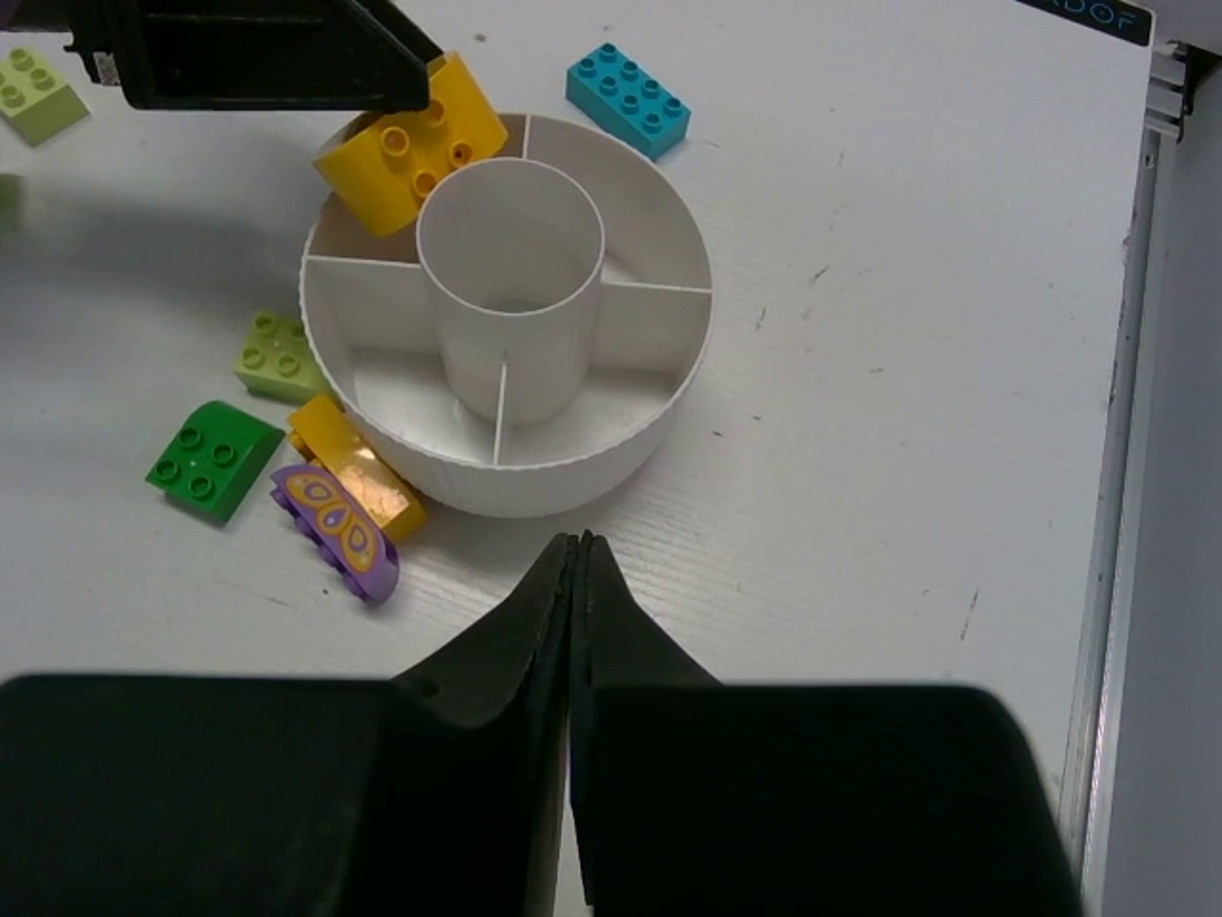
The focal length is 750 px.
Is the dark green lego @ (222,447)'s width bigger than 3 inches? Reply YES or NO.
NO
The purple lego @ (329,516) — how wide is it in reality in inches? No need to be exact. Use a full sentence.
To fit around the purple lego @ (329,516), the fingers should spread 1 inch.
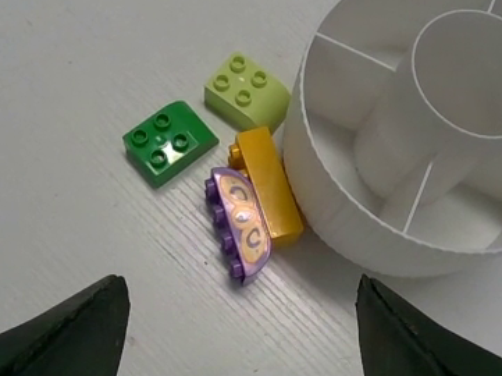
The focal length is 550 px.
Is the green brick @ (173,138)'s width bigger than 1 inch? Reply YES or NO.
YES
